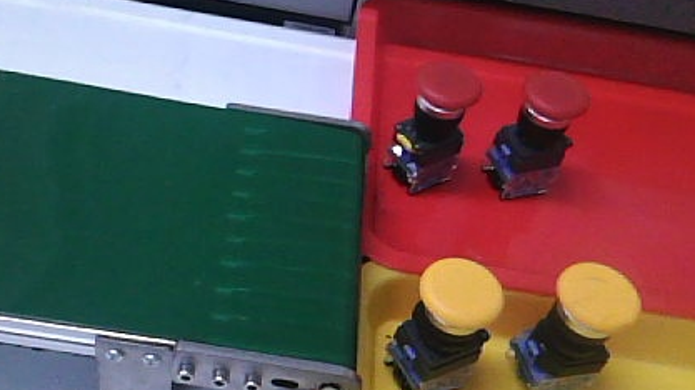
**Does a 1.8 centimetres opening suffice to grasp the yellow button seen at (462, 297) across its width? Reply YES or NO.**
NO

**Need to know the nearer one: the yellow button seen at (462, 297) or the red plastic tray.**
The yellow button

